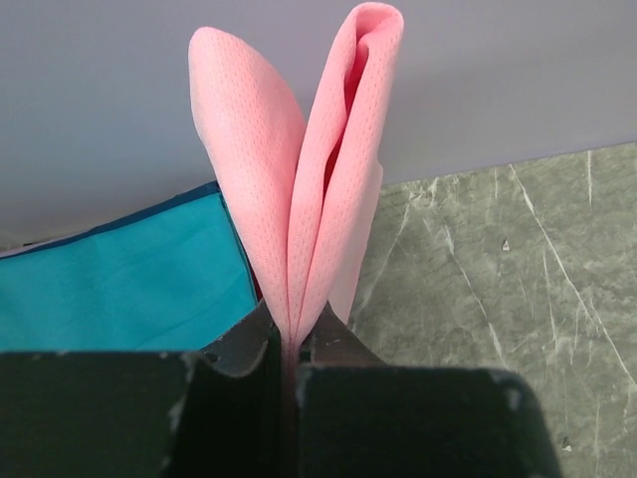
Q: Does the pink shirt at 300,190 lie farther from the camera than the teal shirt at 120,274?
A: No.
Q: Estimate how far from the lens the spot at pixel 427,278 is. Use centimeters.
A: It's about 40.7 centimeters away.
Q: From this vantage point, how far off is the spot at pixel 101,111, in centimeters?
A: It's roughly 25.8 centimeters from the lens.
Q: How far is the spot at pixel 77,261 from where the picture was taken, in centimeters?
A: It's roughly 34.3 centimeters from the lens.
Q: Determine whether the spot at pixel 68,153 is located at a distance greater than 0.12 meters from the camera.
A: Yes.
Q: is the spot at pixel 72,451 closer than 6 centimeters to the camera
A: Yes.
